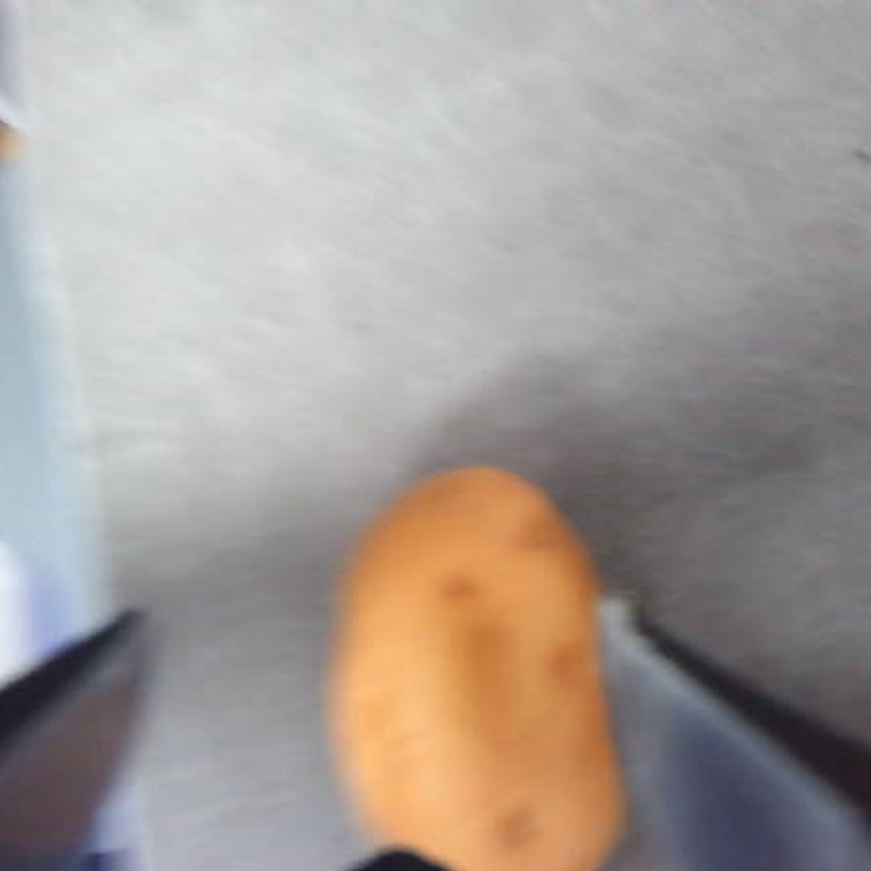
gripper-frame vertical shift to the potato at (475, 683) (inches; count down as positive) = +1.0
